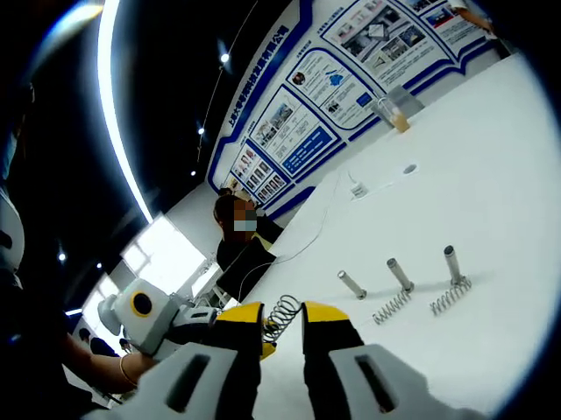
(1) How far from the camera would you say the surface at (298, 296) is? Tell me briefly.
Solution: The depth of the surface at (298, 296) is 0.37 metres.
(2) Give me the range from the camera to the surface at (417, 279). Answer in a sentence.
Solution: Looking through the camera, the surface at (417, 279) is about 0.18 metres away.
(3) From the camera's point of view, which is nearer: the surface at (190, 292) or the surface at (212, 248)? Answer in a sentence.
Solution: Checking the surface at (190, 292) against the surface at (212, 248), the one with less depth is the surface at (190, 292).
(4) Find the depth of the surface at (150, 231). Answer in a sentence.
Solution: As far as I can tell, the surface at (150, 231) is 3.79 metres from the camera.
